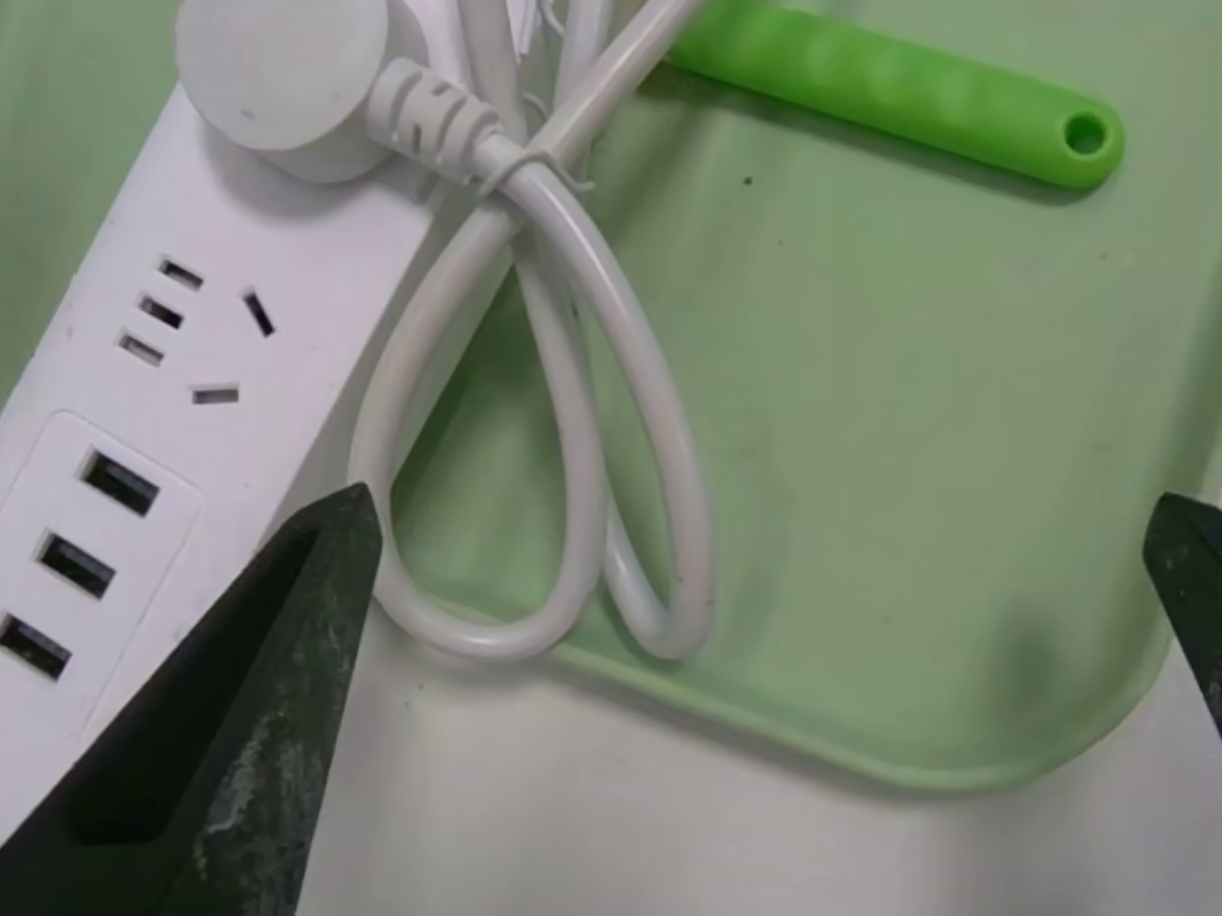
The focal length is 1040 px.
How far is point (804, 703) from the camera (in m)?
0.167
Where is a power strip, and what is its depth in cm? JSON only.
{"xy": [167, 442], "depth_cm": 14.8}
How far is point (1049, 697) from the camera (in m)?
0.159
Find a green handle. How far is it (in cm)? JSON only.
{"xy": [985, 114], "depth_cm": 16.3}
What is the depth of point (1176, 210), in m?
0.162
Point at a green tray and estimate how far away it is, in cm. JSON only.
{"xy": [964, 341], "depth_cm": 16.8}
